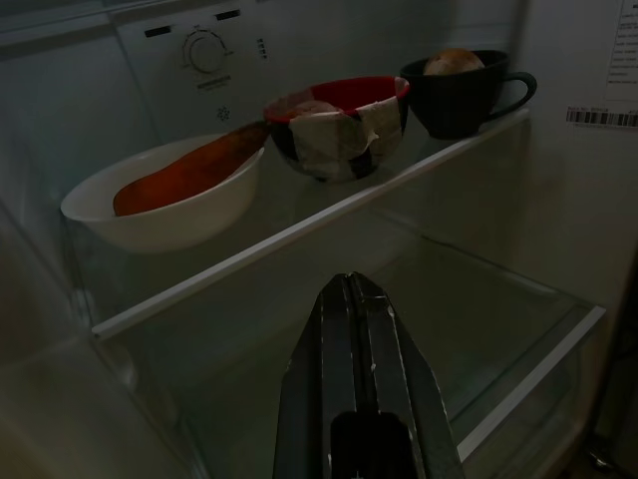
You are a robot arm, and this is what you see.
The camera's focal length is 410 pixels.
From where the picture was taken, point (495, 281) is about 545 millimeters away.
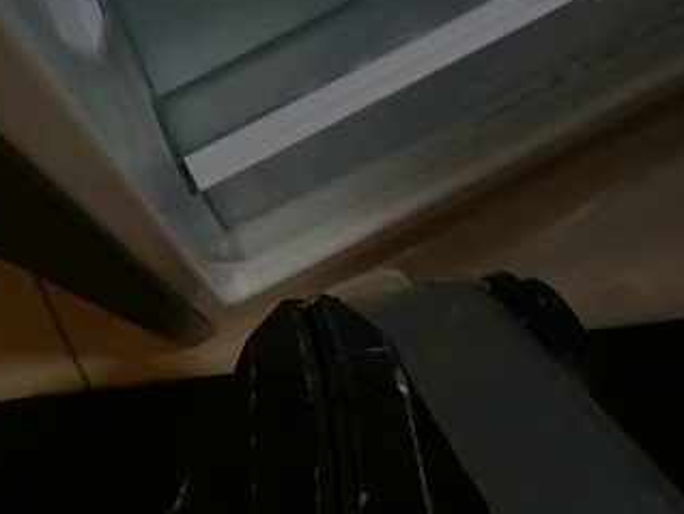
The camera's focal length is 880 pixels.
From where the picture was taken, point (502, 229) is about 535 millimeters away.
